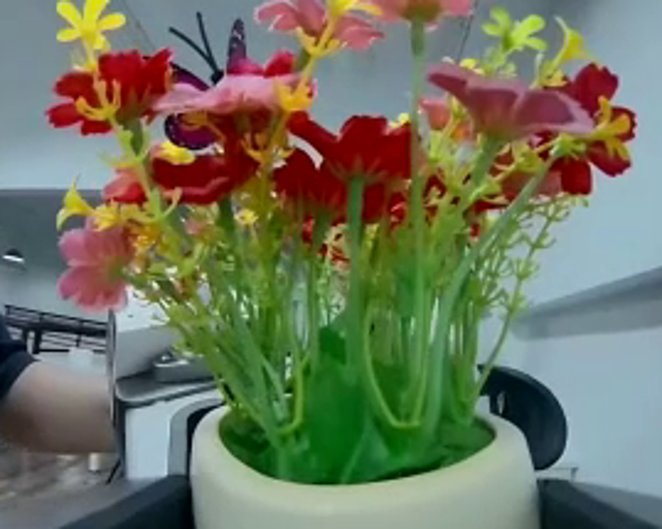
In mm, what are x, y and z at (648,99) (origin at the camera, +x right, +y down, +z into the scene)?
(1071, -601, 986)

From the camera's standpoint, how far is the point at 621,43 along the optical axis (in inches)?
44.37

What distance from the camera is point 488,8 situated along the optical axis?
6.149 feet

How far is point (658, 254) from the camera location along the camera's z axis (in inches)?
36.13

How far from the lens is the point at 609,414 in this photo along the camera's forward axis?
118.9 cm

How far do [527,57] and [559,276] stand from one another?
1522 millimetres

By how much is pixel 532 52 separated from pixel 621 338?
1.845 metres

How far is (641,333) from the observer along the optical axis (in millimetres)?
1093

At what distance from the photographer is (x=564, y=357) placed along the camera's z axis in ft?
5.359

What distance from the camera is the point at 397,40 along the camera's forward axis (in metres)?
2.524

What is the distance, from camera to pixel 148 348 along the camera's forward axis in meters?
0.193

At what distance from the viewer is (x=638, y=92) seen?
1.039 m

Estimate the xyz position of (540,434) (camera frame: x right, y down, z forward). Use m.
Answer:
(0.344, 0.277, 0.518)

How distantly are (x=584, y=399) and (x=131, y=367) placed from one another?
1.813 m

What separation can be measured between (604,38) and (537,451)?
1701 mm

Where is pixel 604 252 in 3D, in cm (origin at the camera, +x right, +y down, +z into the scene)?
(104.9, -6.9, 122.7)
